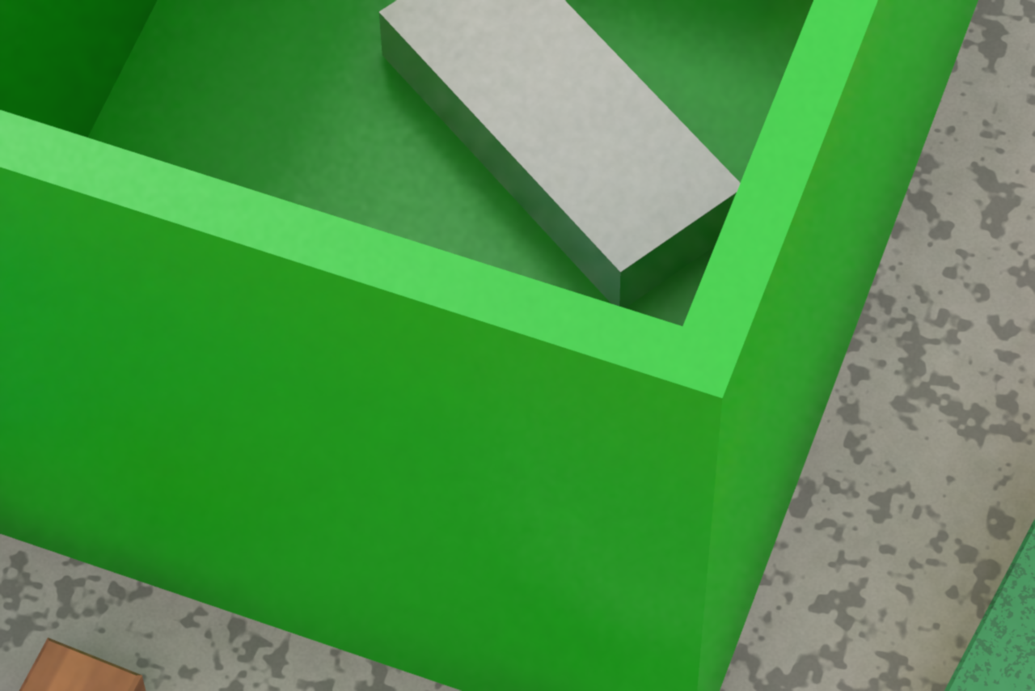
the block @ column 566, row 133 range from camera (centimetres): 84
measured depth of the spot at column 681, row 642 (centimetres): 73
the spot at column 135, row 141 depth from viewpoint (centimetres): 86
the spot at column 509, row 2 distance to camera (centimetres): 86
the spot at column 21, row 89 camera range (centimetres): 81
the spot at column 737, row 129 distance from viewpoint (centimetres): 86
